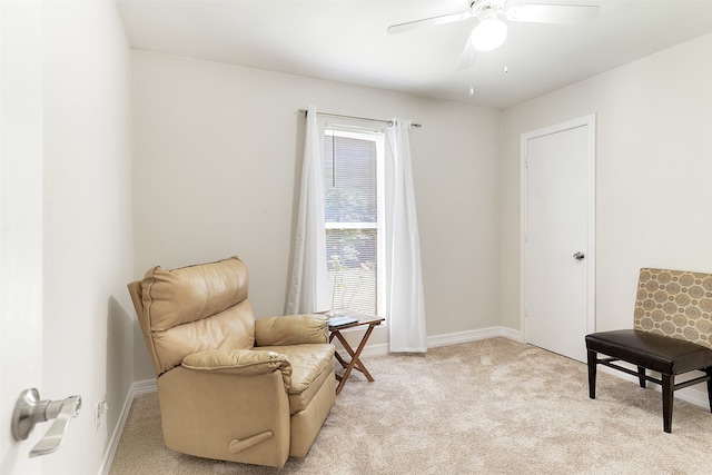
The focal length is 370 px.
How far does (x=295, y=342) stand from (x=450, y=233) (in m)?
2.13

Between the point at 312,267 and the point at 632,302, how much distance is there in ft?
8.49

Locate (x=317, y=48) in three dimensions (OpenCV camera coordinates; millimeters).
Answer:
(-282, -1389, 2748)

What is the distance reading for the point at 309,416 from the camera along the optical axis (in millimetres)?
1917

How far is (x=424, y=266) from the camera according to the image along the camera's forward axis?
3.82 metres

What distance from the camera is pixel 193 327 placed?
6.73 feet

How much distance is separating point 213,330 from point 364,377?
4.48ft

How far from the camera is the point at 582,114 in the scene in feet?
10.9

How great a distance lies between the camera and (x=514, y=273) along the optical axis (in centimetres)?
406

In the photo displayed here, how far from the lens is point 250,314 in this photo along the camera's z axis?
8.46ft

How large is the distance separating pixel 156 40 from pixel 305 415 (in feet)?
8.75

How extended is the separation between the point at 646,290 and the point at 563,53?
1875 millimetres

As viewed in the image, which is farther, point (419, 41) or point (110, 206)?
point (419, 41)

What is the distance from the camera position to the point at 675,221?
271 cm

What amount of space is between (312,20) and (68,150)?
5.43 ft

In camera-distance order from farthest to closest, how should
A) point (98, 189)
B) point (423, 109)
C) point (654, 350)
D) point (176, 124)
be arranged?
point (423, 109), point (176, 124), point (654, 350), point (98, 189)

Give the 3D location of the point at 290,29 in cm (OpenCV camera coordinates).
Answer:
(-43, -138, 249)

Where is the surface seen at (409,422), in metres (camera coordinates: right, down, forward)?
(0.33, 1.15, 2.32)

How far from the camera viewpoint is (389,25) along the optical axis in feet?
7.99

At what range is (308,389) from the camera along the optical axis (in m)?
1.92

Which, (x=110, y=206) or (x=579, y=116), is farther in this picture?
(x=579, y=116)

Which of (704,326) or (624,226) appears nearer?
(704,326)

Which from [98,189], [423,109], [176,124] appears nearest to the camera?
[98,189]
